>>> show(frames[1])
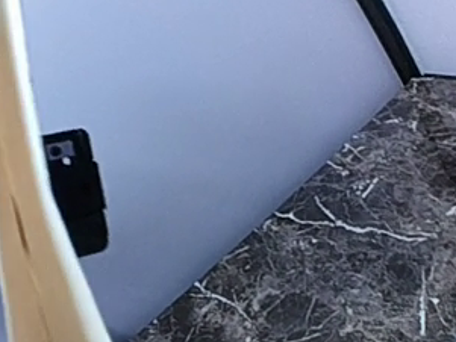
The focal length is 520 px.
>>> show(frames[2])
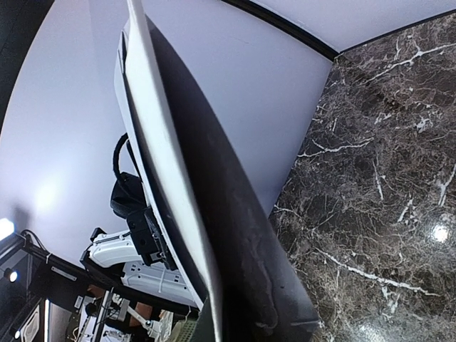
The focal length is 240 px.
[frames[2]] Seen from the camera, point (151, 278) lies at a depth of 50.2 centimetres.
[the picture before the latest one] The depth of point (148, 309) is 79.2 centimetres.
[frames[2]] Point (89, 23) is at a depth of 58.0 centimetres.
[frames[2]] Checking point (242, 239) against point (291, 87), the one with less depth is point (242, 239).
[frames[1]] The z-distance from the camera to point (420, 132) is 72.8 centimetres.
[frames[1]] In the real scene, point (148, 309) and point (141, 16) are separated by 44.8 centimetres, point to point.
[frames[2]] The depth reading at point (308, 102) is 72.0 centimetres.
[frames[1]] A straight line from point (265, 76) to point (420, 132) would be 25.1 centimetres long.
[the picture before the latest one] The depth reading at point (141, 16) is 71.0 centimetres.
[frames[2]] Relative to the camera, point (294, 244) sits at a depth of 53.1 centimetres.
